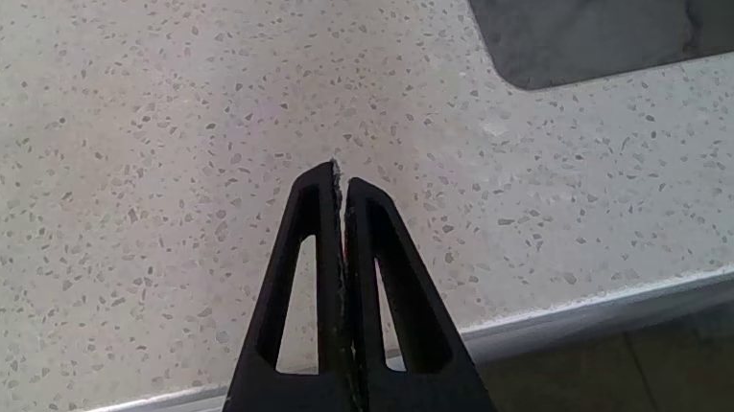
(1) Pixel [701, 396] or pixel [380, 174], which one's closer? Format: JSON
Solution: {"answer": "pixel [380, 174]"}
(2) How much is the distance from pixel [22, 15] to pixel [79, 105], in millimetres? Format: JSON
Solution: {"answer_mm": 66}
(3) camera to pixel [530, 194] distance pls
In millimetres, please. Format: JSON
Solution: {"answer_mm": 294}
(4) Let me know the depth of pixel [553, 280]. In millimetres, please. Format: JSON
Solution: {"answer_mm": 280}
